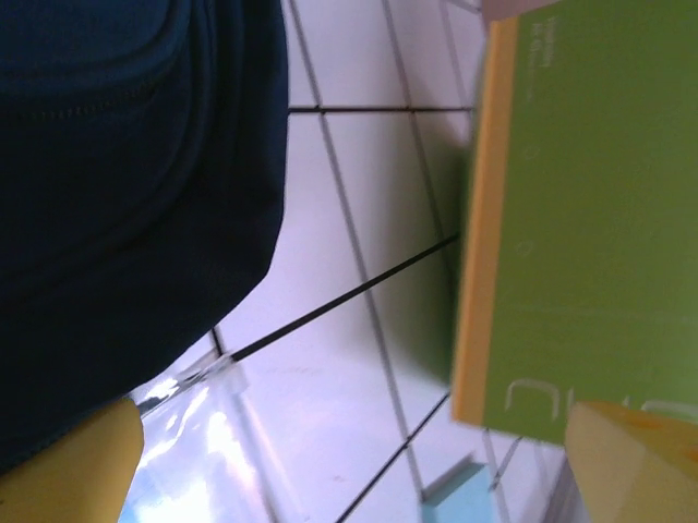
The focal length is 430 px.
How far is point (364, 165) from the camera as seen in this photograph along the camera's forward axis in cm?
25.7

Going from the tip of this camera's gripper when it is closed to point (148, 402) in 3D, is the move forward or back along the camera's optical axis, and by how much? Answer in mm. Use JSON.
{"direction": "forward", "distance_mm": 53}

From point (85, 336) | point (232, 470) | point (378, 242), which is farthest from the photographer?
point (378, 242)

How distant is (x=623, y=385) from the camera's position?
0.167 metres

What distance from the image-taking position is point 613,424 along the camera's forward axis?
0.079 metres

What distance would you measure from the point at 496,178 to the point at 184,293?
0.510ft

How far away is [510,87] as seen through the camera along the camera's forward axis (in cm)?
21.8

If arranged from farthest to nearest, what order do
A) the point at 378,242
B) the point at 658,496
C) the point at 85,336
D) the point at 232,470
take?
the point at 378,242 > the point at 232,470 > the point at 85,336 > the point at 658,496

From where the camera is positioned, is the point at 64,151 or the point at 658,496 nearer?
the point at 658,496

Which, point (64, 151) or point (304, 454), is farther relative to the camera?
point (304, 454)

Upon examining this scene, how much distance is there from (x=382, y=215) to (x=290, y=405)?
0.126 metres

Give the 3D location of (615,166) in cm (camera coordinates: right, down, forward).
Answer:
(11.5, -4.2, 18.2)

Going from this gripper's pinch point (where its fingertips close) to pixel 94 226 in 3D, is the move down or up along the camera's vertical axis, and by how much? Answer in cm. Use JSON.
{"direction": "up", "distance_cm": 4.5}

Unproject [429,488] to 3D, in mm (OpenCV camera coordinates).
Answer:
(52, 142, 271)

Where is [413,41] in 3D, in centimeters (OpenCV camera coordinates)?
(5.0, -16.6, 32.1)

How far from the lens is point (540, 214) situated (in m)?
0.198

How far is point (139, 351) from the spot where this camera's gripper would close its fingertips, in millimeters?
72

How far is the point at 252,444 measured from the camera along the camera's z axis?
176mm

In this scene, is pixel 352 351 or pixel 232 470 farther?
pixel 352 351

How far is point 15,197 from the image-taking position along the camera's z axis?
11.1 centimetres

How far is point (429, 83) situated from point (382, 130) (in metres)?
0.090

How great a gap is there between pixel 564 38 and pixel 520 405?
174mm

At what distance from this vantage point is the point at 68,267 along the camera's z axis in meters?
0.121

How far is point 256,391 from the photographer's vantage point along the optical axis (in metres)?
0.181

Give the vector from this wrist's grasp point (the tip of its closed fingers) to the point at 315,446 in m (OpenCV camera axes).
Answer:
(-0.016, 0.052, 0.109)

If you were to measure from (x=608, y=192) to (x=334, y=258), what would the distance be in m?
0.129

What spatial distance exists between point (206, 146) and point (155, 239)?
0.137 feet
